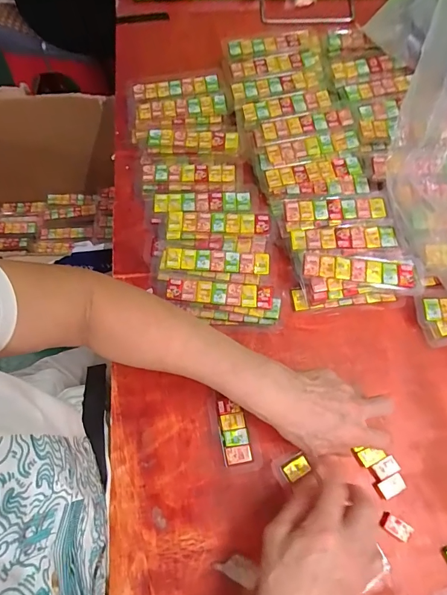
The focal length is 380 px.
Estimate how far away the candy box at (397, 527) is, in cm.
37.3
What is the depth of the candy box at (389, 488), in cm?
38.6
